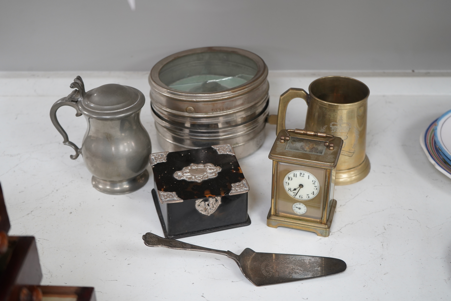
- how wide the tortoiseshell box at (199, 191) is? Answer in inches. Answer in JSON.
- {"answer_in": 4.6}
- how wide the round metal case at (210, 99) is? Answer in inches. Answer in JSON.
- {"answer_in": 6.6}
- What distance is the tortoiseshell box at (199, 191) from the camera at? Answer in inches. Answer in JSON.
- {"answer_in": 30.3}
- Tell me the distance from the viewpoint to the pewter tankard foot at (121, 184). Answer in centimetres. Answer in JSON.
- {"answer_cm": 86.4}
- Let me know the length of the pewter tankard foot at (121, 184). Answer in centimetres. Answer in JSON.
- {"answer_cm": 7.6}
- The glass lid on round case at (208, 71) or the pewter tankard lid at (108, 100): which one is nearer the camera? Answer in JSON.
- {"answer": "pewter tankard lid"}
